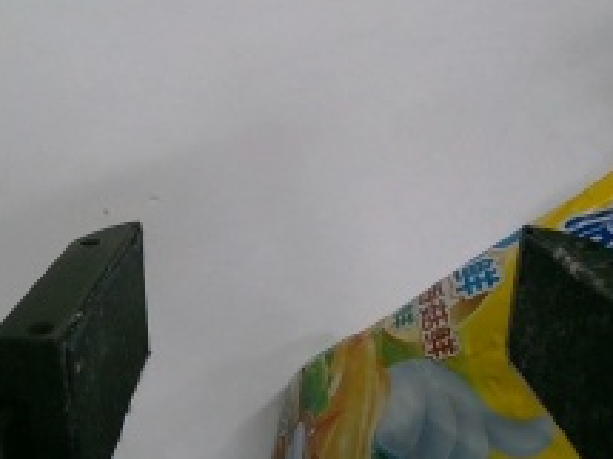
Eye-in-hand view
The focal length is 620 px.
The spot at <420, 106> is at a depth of 314 mm.
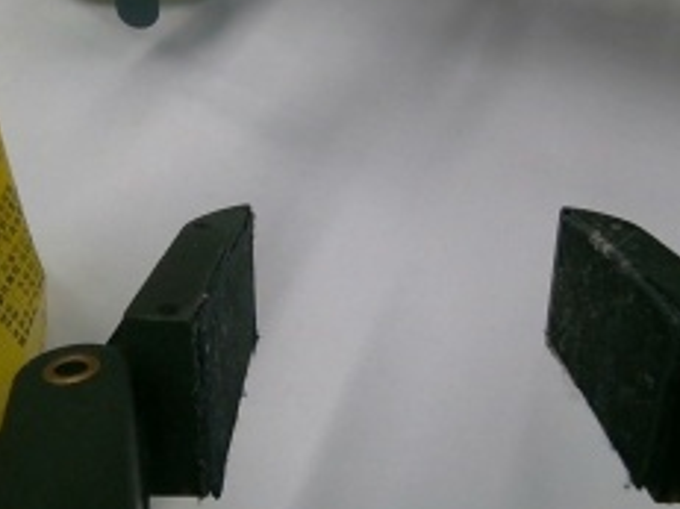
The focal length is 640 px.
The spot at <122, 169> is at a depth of 223 mm.
